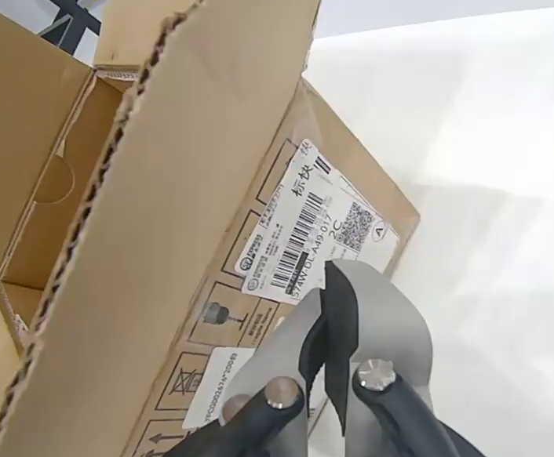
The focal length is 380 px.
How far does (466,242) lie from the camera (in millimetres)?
257

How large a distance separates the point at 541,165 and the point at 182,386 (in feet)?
0.860

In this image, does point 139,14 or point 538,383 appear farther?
point 139,14

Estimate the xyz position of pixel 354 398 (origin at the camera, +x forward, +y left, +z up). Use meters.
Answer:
(0.080, -0.017, -0.039)

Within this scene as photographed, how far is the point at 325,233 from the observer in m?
0.217

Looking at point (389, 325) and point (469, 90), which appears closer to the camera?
point (389, 325)

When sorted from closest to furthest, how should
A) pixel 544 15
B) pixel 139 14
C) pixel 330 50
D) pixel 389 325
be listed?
pixel 389 325 → pixel 544 15 → pixel 139 14 → pixel 330 50

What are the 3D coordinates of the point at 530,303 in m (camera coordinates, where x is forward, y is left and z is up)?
(0.215, -0.161, -0.049)

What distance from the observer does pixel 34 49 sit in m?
0.386

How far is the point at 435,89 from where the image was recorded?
0.319 meters

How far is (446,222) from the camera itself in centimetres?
27.2

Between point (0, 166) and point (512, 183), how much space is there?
44.4cm

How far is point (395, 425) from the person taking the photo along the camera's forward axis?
0.070 meters

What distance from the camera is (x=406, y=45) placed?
1.171 feet

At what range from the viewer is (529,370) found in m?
0.203

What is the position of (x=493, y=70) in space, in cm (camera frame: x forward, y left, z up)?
(28.6, -17.2, 12.7)

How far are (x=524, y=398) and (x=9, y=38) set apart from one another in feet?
1.651

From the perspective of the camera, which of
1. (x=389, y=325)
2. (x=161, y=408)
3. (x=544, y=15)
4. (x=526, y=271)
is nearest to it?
(x=389, y=325)

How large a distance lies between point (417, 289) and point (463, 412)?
0.091 m

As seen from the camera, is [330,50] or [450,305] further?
[330,50]

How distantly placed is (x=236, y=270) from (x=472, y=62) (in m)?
0.268

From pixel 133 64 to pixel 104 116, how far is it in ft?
0.356

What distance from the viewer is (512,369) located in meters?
0.210
